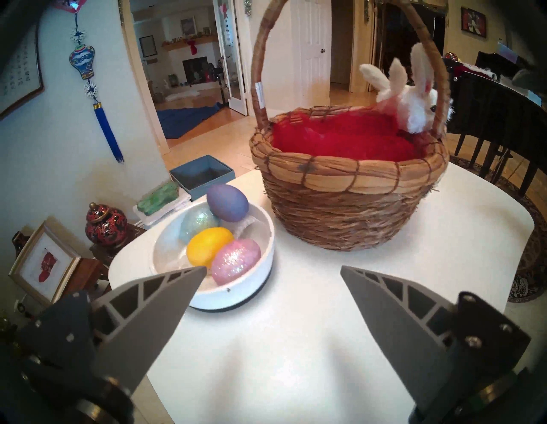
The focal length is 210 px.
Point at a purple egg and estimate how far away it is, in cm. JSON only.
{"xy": [227, 203], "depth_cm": 23.1}
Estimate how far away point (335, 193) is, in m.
0.19
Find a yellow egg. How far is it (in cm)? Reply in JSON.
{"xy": [208, 245], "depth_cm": 21.5}
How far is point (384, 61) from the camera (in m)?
4.10
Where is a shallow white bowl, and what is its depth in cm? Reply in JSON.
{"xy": [237, 292], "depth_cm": 19.3}
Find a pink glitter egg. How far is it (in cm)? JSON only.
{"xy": [236, 260], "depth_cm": 19.5}
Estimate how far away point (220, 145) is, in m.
2.56
